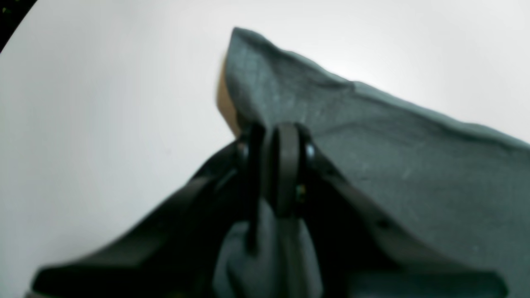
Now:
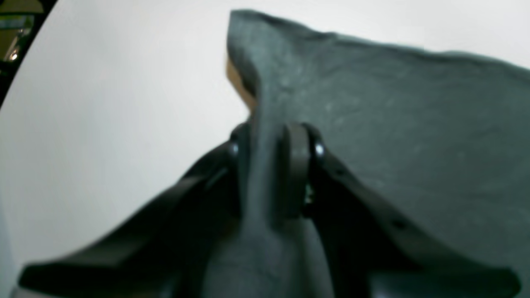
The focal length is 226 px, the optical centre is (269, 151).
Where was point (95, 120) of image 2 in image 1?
[110, 86]
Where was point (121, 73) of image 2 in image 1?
[154, 34]
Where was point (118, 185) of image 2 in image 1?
[128, 178]
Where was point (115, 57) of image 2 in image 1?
[150, 11]
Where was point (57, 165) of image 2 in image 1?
[51, 134]
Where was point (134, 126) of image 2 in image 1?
[161, 107]
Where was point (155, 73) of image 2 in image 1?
[199, 45]
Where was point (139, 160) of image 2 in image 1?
[160, 152]
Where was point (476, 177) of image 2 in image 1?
out of view
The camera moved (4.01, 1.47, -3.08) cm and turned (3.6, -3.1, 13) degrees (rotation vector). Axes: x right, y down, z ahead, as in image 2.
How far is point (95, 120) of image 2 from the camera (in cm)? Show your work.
Same point in image 1: (110, 86)
Lens distortion: small
Without the rotation = (110, 86) rotated by (-3.6, 3.1, -13) degrees = (121, 137)
Shift in x = 121 - 95 = 26 px
Pixels from centre = 121 - 269 = -148 px
Depth = (focal length · move right - pixels from centre · move ahead) / shift = (226 · 4.01 - (-148) · (-3.08)) / 26 = (906.26 - 455.84) / 26 = 450.42 / 26 = 17.3 cm
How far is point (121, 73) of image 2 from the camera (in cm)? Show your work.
Same point in image 1: (154, 34)
Lens distortion: small
Without the rotation = (154, 34) rotated by (-3.6, 3.1, -13) degrees = (151, 80)
Shift in x = 151 - 121 = 30 px
Pixels from centre = 151 - 269 = -118 px
Depth = (focal length · move right - pixels from centre · move ahead) / shift = (226 · 4.01 - (-118) · (-3.08)) / 30 = (906.26 - 363.44) / 30 = 542.82 / 30 = 18.1 cm
